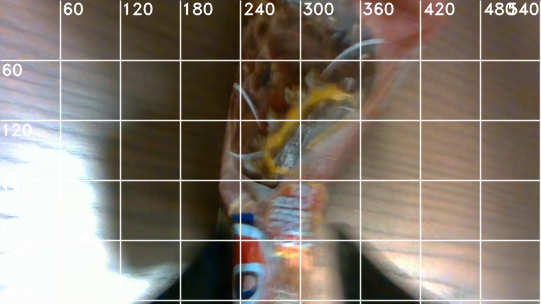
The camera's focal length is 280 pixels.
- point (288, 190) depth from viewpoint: 75 mm
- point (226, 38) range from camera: 78 mm
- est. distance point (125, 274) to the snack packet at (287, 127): 70 mm
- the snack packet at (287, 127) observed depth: 73 mm
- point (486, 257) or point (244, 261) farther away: point (486, 257)
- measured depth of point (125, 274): 87 mm
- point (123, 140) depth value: 76 mm
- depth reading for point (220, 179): 80 mm
